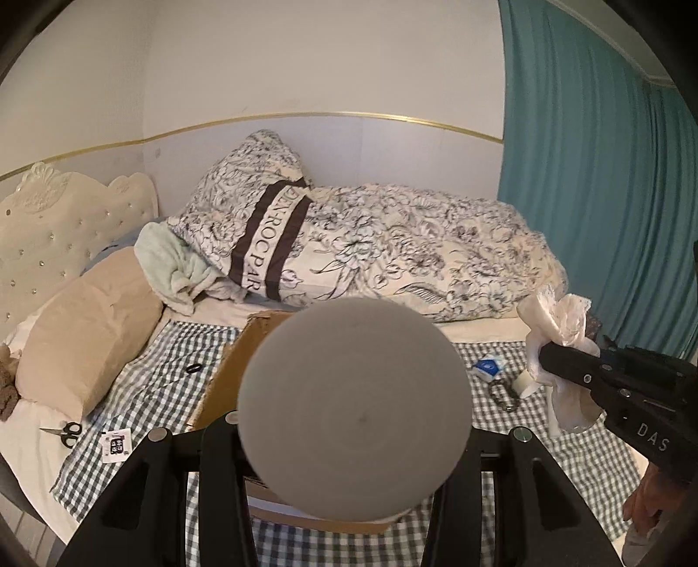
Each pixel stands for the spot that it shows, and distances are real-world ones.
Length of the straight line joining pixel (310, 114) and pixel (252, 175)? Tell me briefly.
Best guess: 0.609m.
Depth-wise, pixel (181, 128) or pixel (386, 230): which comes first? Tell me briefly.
Pixel (386, 230).
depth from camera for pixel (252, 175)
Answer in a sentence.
It's about 0.744m away.
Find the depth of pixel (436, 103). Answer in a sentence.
The depth is 0.961m.
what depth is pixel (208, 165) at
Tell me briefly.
1.220m or so.
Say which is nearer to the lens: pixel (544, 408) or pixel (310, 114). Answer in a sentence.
Pixel (544, 408) is closest.
